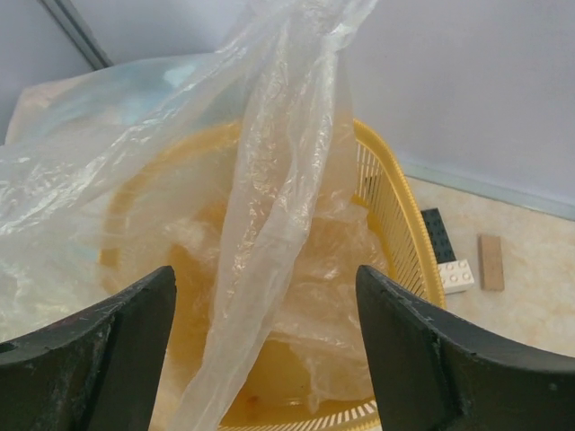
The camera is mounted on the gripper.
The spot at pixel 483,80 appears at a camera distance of 466mm.
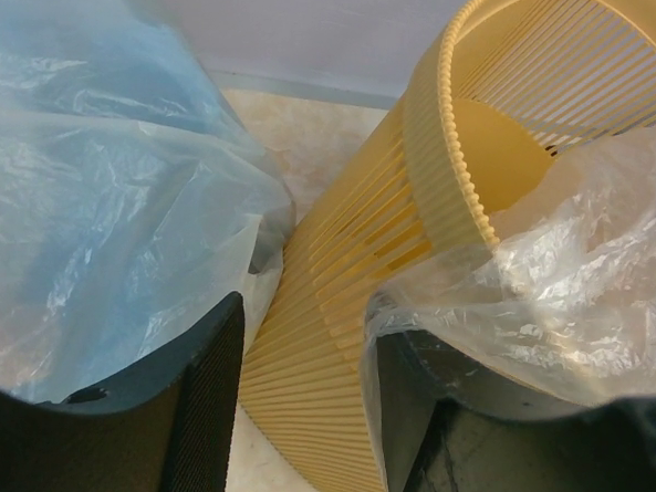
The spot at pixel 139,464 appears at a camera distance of 56mm.
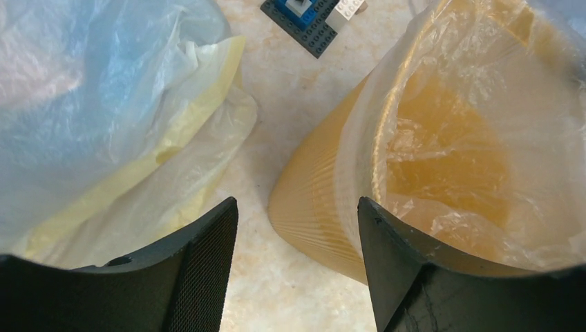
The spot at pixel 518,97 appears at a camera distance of 284mm.
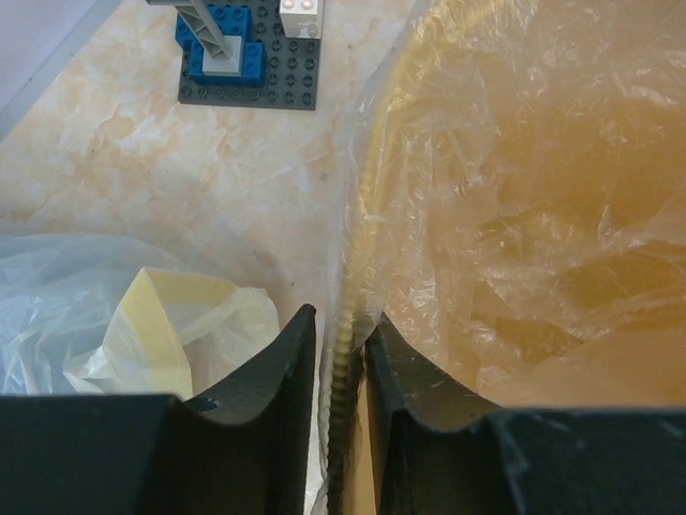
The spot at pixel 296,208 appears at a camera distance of 422mm.
